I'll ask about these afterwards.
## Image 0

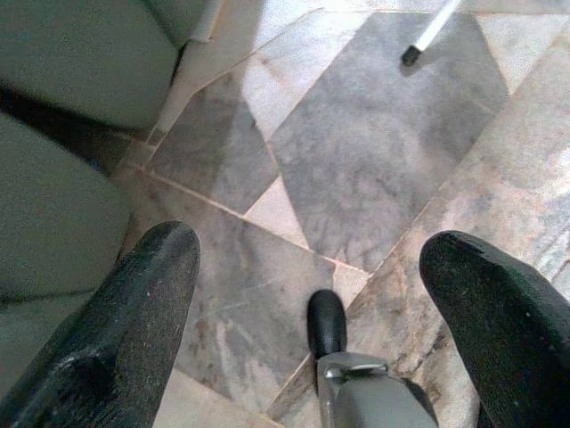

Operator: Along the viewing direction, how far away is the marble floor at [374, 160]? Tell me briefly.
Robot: 0.689 m from the camera.
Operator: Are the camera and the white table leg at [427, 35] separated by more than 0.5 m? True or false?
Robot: true
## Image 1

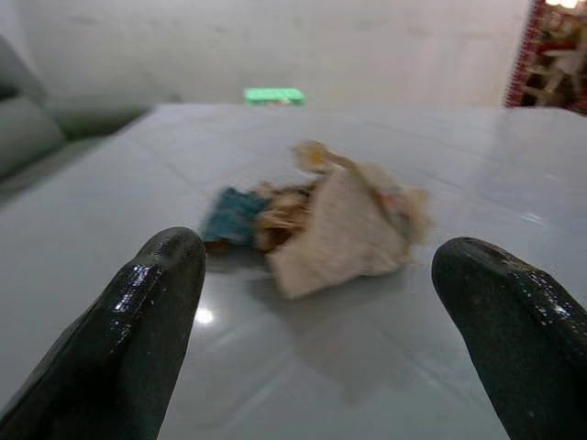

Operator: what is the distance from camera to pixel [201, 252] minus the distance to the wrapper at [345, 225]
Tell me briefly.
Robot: -0.122 m, approximately.
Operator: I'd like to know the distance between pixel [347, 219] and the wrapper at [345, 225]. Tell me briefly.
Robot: Best guess: 0.004 m.
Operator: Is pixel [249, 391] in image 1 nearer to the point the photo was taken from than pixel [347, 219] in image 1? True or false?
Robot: true
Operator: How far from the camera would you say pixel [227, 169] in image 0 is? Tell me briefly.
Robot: Maybe 0.709 m.
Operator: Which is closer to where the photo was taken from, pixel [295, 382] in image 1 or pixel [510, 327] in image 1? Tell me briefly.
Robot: I'd say pixel [510, 327] in image 1.
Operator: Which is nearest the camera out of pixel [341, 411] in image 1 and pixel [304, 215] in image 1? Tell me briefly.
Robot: It's pixel [341, 411] in image 1.
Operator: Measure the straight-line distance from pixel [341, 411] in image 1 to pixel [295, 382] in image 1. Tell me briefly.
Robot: That's roughly 0.026 m.
